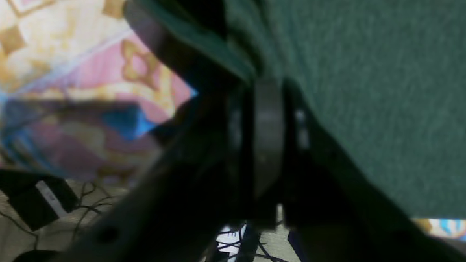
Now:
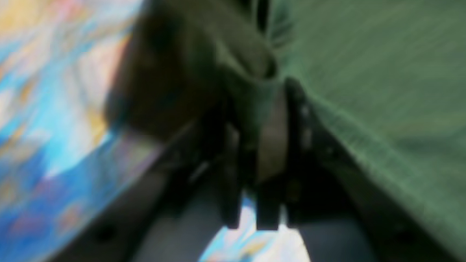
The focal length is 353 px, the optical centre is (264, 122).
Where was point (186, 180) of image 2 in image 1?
on the gripper
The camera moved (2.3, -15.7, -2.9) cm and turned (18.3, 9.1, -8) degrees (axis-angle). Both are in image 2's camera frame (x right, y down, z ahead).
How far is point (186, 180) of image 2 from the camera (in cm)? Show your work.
In image 1: it moves with the camera, so can't triangulate
Estimated depth: about 7.8 cm
